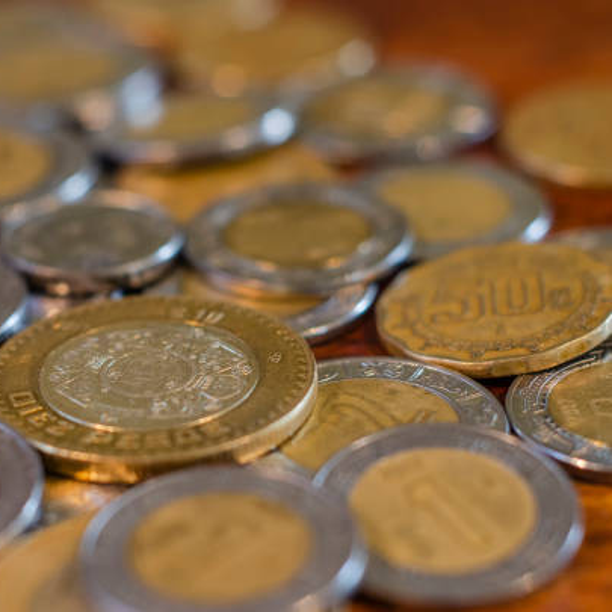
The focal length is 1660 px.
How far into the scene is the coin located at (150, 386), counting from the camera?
~0.143 meters.
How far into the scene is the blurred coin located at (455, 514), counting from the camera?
~0.130 meters.
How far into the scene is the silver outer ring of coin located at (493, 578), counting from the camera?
~0.124 meters.
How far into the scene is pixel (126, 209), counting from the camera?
~0.174 meters.
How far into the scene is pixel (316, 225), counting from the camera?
~0.170 meters.
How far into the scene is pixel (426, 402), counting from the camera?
~0.143 meters.
